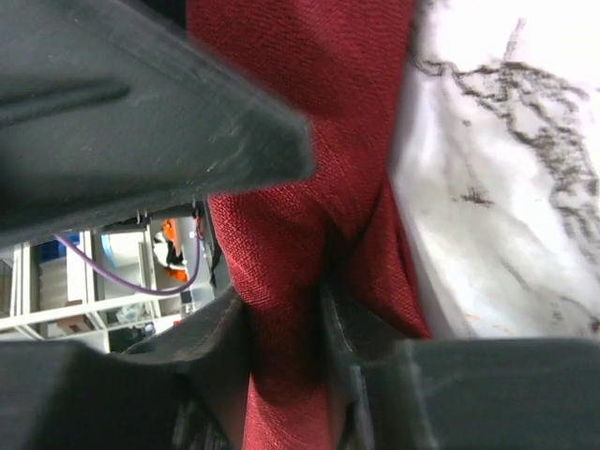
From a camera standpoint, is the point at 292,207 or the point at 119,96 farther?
the point at 292,207

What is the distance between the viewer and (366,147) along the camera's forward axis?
0.323ft

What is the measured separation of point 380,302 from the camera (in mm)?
108

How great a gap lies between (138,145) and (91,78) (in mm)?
14

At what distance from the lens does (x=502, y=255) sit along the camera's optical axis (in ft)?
0.247

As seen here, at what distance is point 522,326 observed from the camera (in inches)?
2.87

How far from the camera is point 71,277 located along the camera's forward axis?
183.8 cm

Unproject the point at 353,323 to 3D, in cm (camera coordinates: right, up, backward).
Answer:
(1.2, -2.3, -8.8)

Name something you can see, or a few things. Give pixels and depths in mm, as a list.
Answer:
- napkin (352, 150): 98 mm

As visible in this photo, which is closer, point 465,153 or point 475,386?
point 475,386

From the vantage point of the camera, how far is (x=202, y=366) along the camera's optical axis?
0.205 ft

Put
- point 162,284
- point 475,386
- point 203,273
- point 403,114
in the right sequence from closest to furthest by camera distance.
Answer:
point 475,386
point 403,114
point 203,273
point 162,284

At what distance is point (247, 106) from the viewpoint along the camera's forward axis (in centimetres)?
6.6

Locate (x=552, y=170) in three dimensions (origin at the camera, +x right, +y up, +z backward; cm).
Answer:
(4.3, 1.0, -6.3)

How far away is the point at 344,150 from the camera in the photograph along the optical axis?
0.097m

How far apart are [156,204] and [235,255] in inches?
1.30

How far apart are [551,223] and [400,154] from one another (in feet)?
0.147
